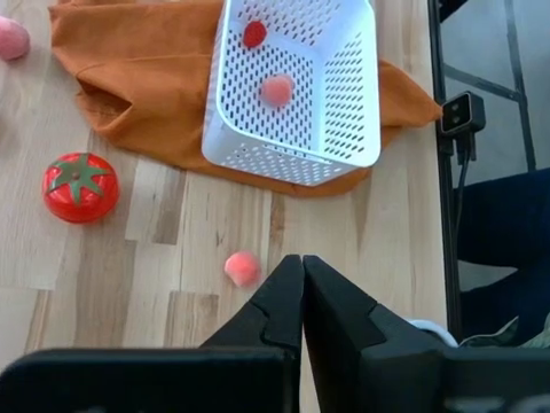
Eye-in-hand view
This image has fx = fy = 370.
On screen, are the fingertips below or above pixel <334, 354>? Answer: The fingertips appear above pixel <334, 354> in the 2D image.
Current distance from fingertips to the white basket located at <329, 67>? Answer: I'd put it at 366 mm.
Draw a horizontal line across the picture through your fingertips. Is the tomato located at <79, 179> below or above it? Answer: The tomato located at <79, 179> appears above the fingertips in the picture.
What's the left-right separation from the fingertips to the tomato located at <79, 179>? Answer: Just about 153 mm left.
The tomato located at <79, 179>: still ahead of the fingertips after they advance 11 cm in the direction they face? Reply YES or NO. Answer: YES
